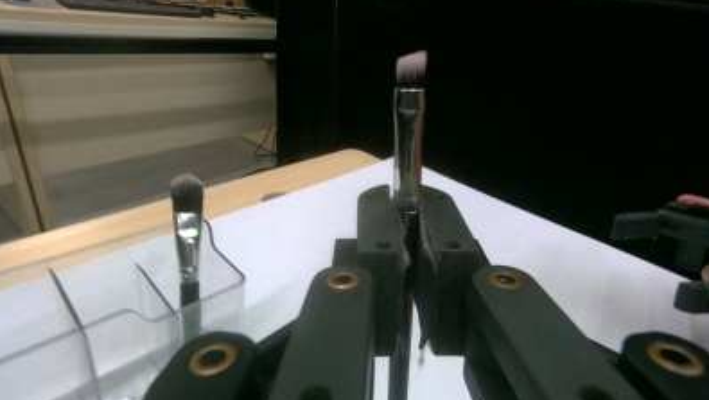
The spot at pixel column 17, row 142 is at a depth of 117.5 cm.
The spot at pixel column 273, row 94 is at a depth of 188.5 cm.
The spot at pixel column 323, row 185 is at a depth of 55.2 cm.
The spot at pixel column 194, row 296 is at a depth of 25.4 cm.
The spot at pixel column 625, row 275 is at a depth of 45.6 cm.
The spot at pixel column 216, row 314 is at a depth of 23.2 cm.
